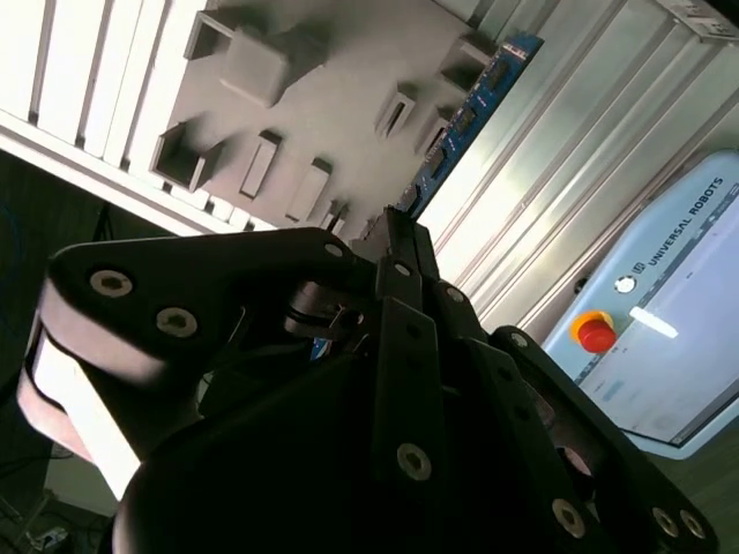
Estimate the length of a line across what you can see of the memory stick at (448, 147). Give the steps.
Actual span ≈ 7.3 cm
Edge pixels: (405, 210), (528, 34)
Span in pixels = √((528 − 405)² + (210 − 34)²) = 215 px
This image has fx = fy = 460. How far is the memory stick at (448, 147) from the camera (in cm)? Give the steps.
Distance = focal length × actual span ÷ span in pixels = 460 × 7.3 ÷ 215 = 15.6 cm
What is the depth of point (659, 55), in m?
0.326
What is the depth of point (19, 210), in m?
1.351
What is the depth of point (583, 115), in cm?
35.2
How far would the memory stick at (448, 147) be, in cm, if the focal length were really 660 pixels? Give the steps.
Distance = focal length × actual span ÷ span in pixels = 660 × 7.3 ÷ 215 = 22.4 cm
